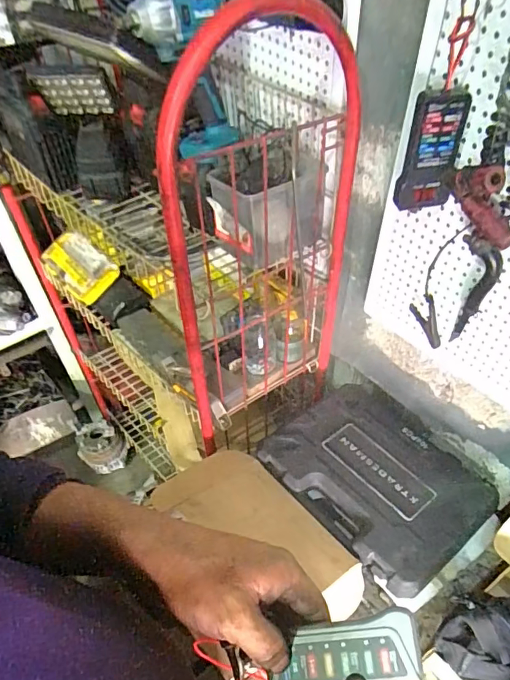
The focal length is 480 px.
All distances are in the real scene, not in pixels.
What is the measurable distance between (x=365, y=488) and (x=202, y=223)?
511 millimetres

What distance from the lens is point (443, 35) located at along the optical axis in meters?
0.593

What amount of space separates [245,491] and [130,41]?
25.33 inches

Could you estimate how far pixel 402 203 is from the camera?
0.627 meters

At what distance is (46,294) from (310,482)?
860mm

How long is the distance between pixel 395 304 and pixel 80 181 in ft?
1.941

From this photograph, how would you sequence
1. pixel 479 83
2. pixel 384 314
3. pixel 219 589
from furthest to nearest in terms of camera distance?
pixel 384 314, pixel 479 83, pixel 219 589

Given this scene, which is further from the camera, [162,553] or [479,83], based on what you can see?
[479,83]

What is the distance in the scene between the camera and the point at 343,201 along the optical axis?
81.2 cm

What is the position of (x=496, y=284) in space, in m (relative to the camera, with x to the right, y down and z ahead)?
(0.315, -0.065, 0.626)

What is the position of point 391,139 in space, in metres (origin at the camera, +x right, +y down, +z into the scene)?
(0.193, -0.260, 0.726)

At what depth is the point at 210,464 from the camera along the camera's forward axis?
0.823 metres

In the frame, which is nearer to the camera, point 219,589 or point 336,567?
point 219,589

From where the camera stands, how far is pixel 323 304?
3.055ft

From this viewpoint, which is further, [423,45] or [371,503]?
[371,503]

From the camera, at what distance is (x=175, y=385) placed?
91.1cm

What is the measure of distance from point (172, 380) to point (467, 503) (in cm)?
57.1

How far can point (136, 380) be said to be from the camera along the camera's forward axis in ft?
4.425

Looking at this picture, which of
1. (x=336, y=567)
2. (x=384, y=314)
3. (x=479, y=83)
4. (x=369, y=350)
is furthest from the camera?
(x=369, y=350)

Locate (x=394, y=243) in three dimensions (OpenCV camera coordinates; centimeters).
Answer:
(21.4, -13.3, 75.2)

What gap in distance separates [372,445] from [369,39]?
58.0cm

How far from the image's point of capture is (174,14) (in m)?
0.712

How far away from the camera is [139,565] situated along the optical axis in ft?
0.965
